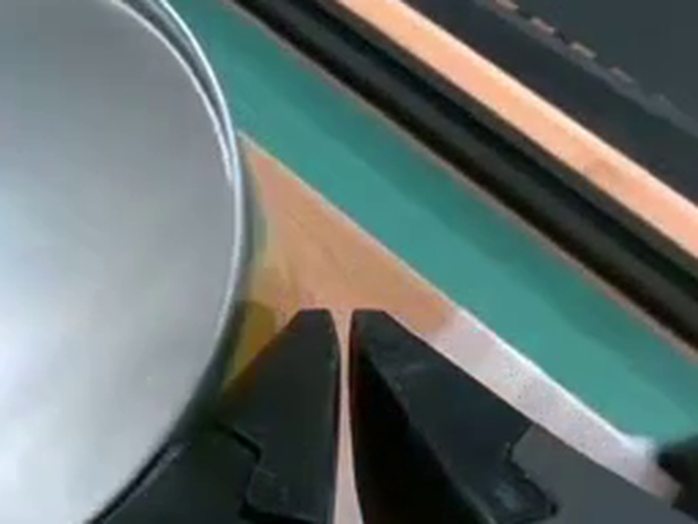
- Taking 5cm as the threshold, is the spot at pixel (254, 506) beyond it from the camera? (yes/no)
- Yes.
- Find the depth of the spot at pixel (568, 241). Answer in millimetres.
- Roughly 317mm.
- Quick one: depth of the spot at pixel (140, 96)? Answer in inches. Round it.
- Roughly 4in from the viewpoint.
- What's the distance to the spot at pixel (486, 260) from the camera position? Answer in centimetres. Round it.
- Its depth is about 32cm.
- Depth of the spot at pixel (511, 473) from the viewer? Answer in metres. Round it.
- Approximately 0.07m.
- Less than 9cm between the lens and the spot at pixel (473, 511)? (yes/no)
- Yes.
